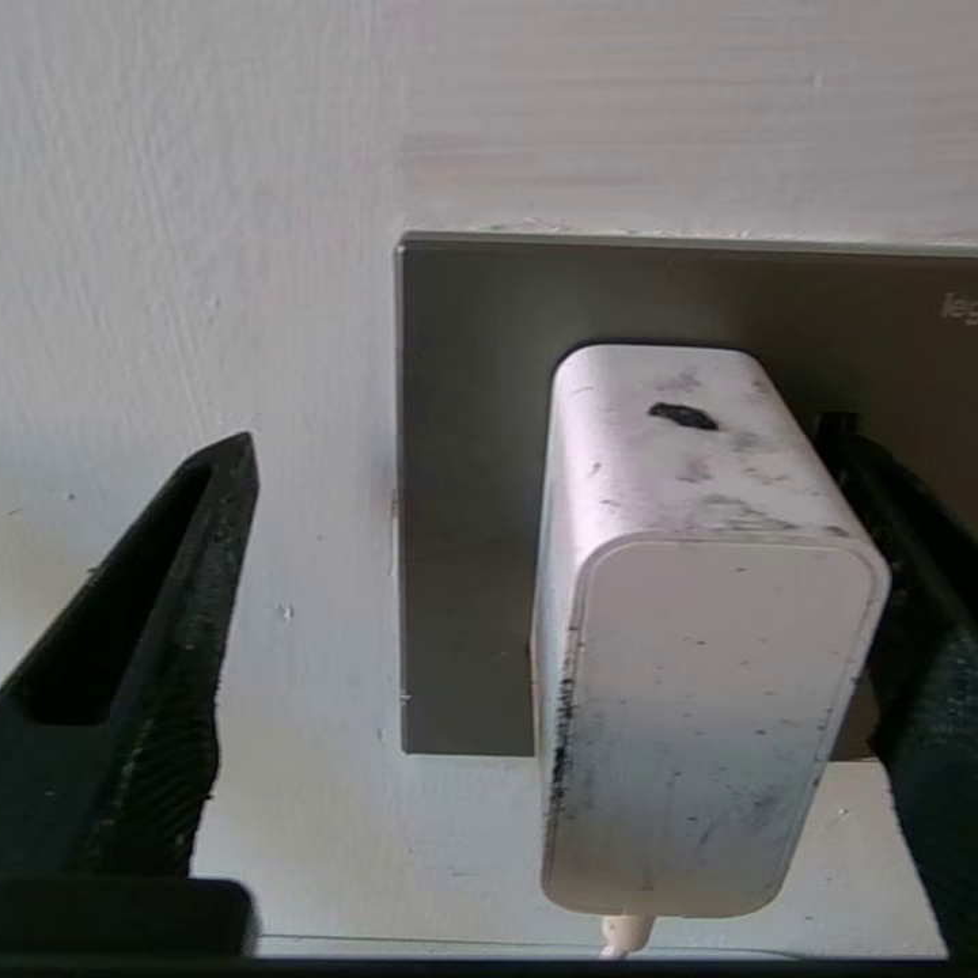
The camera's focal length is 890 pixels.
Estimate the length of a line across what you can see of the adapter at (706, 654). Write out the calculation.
True size ≈ 7.1 cm
Endpoints: (685, 918), (731, 350)
Size in the image = sqrt((731 - 685)^2 + (918 - 350)^2) = 570 px
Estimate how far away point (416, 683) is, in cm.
14.8
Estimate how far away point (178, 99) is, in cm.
11.4
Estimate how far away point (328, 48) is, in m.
0.112
